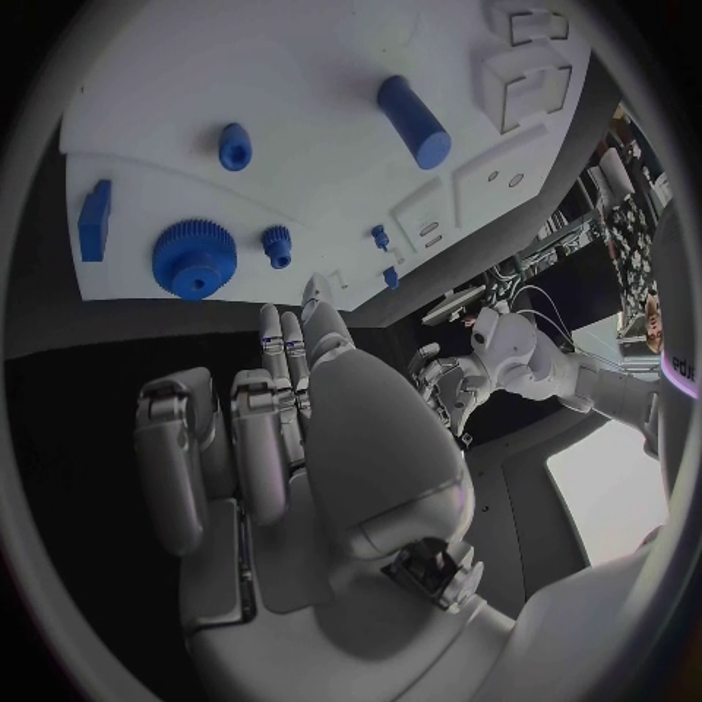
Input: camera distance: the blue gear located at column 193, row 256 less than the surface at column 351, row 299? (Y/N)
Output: Y
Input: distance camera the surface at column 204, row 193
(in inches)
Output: 3.1 inches
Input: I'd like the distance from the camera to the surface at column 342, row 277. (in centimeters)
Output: 24.7 centimeters
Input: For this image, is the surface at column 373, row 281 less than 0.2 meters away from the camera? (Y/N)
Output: N
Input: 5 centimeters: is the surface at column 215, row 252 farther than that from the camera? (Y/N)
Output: Y
